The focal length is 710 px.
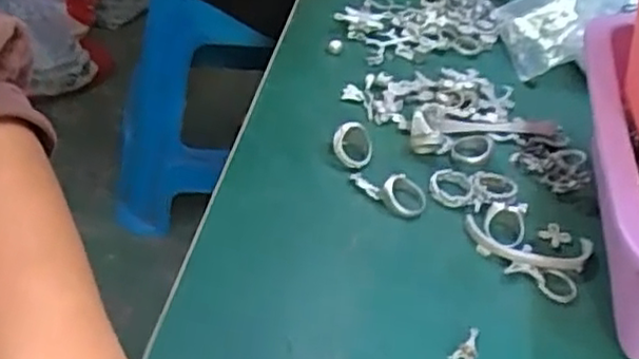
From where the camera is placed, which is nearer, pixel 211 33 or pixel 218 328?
pixel 218 328

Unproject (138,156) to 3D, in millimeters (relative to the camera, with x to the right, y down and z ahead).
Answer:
(-324, -41, 1237)

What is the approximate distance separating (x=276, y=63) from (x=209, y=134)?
1035 mm

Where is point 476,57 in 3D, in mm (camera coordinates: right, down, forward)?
(112, -89, 520)

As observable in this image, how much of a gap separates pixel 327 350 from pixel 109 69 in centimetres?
155.7

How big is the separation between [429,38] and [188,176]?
0.771m

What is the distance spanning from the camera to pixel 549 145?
44.8 centimetres

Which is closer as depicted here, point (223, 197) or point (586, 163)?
point (223, 197)

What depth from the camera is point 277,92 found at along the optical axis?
45.3 centimetres

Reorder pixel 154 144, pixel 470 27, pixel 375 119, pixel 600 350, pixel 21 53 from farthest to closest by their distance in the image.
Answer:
1. pixel 154 144
2. pixel 470 27
3. pixel 375 119
4. pixel 600 350
5. pixel 21 53

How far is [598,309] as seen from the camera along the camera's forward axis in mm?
366

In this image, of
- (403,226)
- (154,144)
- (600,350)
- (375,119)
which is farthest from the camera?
(154,144)

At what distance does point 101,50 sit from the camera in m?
1.660

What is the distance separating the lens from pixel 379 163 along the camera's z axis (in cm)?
41.7

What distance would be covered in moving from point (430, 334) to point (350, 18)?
0.264 metres

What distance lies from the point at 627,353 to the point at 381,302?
0.109 m

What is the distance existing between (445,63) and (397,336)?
0.790 feet

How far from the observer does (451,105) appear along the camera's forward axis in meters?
0.461

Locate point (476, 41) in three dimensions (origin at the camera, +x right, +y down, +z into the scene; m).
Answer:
(0.115, -0.103, 0.533)

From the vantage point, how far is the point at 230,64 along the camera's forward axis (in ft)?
4.595

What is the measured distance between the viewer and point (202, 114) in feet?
4.891

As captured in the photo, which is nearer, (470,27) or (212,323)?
(212,323)

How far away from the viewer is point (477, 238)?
0.377 meters
